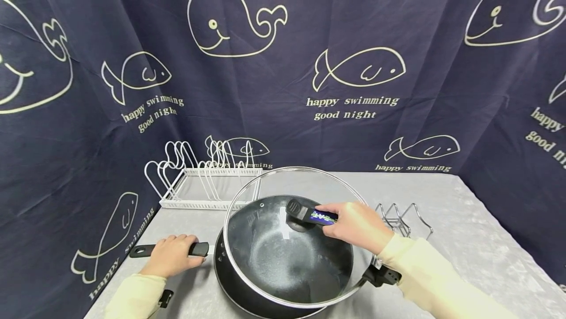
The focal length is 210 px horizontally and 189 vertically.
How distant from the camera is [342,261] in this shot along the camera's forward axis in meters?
0.424

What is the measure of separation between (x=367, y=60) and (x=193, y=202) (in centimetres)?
66.7

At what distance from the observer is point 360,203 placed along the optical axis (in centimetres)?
32.3

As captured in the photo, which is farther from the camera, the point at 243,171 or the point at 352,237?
the point at 243,171

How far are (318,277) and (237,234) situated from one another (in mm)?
279

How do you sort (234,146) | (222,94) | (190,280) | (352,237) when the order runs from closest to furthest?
(352,237), (190,280), (222,94), (234,146)

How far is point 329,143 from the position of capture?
2.288 feet

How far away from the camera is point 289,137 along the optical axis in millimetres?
689

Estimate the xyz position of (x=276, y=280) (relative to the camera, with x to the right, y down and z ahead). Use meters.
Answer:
(-0.003, 0.313, 0.484)

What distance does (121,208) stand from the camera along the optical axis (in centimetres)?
50.7

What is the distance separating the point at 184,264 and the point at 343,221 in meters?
0.321

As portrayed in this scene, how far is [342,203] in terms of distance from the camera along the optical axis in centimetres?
32.8

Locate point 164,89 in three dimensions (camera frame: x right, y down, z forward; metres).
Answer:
(-0.350, -0.240, 0.642)

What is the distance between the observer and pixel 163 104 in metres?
0.676

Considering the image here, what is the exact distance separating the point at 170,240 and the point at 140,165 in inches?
11.57

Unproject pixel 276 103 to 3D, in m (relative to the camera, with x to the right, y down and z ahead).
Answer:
(-0.004, -0.180, 0.602)

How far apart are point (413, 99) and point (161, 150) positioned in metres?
0.802

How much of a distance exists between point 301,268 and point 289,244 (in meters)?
0.070

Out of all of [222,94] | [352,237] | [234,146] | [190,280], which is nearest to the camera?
[352,237]

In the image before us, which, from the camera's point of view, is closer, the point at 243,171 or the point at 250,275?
the point at 250,275

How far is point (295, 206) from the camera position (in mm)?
392

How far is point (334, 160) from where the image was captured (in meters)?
0.744

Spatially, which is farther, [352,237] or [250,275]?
[250,275]
